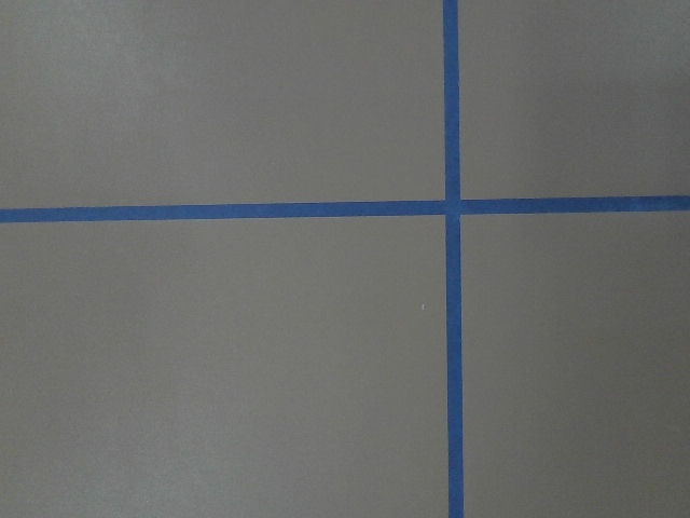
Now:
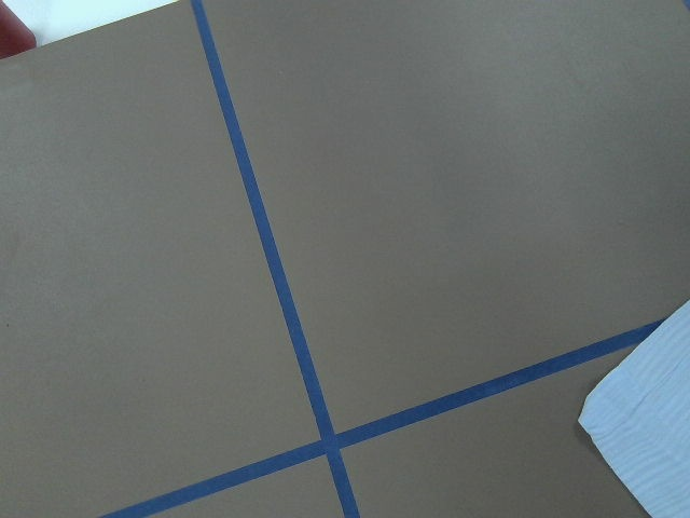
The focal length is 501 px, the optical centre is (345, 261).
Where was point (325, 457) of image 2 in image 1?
[443, 217]
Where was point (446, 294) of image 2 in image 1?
[626, 94]
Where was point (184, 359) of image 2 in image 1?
[329, 80]
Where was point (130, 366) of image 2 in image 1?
[272, 70]
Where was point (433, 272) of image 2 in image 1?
[621, 67]
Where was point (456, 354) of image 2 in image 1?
[612, 160]
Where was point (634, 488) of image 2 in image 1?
out of view
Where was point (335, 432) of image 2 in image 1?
[461, 197]
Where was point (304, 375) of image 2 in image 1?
[447, 132]
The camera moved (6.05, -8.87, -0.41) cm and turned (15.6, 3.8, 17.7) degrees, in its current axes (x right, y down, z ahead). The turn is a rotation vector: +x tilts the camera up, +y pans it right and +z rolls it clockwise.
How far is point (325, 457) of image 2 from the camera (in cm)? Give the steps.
Match in image 1: (443, 217)
Lens distortion: small
With the camera's turn undone = (443, 217) rotated by (-15.6, -3.8, -17.7) degrees = (413, 329)
Parallax in y = 329 - 457 = -128 px
Pixels from centre = 329 - 261 = 68 px
Depth = (focal length * move down - pixels from centre * move ahead) / parallax = (501 * (-8.87) - 68 * (-0.41)) / (-128) = (-4443.87 - (-27.88)) / (-128) = -4415.99 / (-128) = 34.5 cm
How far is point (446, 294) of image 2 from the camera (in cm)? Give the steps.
Match in image 1: (626, 94)
Lens distortion: small
With the camera's turn undone = (626, 94) rotated by (-15.6, -3.8, -17.7) degrees = (530, 173)
Parallax in y = 173 - 294 = -121 px
Pixels from centre = 173 - 261 = -88 px
Depth = (focal length * move down - pixels from centre * move ahead) / parallax = (501 * (-8.87) - (-88) * (-0.41)) / (-121) = (-4443.87 - 36.08) / (-121) = -4479.95 / (-121) = 37.0 cm
